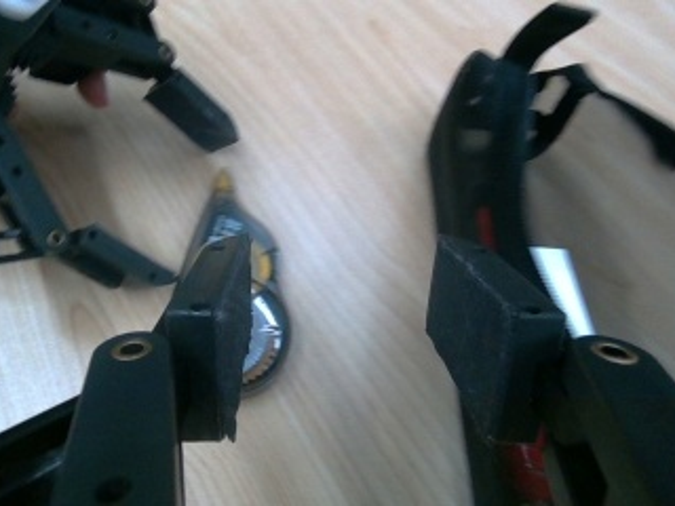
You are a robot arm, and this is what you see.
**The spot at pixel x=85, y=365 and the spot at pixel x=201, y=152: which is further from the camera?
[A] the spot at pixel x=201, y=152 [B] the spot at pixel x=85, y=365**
[A]

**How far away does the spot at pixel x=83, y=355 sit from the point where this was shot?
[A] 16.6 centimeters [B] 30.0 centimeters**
[A]

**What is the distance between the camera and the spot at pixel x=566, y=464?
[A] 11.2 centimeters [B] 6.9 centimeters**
[B]

